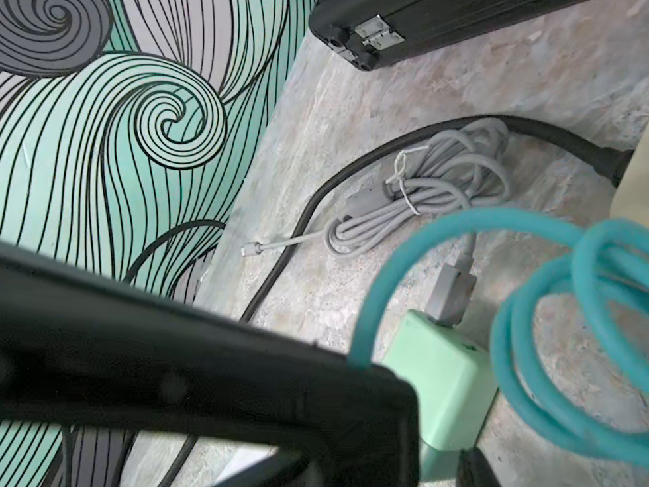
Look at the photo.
The distance from the camera to the spot at (504, 477) is 15.5 cm.
The distance from the camera to the spot at (432, 162) is 24.2 cm.
The distance from the camera to the spot at (343, 306) is 27.8 cm.
The distance from the camera to the spot at (275, 276) is 37.0 cm.
The distance from the camera to the spot at (329, 129) is 40.0 cm.
The distance from the camera to the spot at (30, 211) is 50.7 cm.
The spot at (563, 57) lies at roughly 19.7 cm from the camera.
